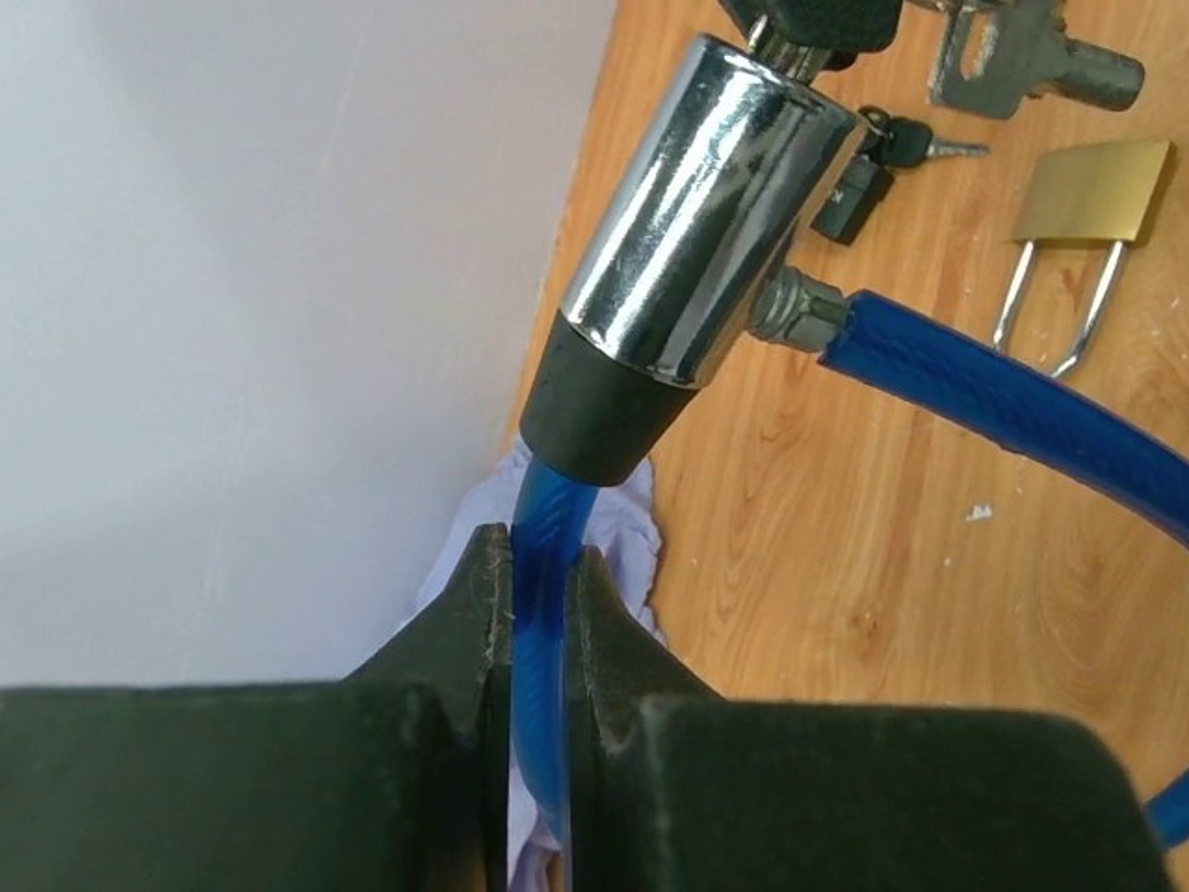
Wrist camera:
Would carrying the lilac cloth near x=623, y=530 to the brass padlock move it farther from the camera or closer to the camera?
Closer.

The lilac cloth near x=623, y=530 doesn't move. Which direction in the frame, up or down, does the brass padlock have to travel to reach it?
Down.

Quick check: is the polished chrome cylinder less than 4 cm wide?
Yep.

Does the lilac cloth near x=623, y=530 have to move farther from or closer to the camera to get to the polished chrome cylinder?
Closer.

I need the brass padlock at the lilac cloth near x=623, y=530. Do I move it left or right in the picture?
Left.

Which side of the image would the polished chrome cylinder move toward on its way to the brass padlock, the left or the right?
Right.

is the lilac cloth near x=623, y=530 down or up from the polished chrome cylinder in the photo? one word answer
Down.

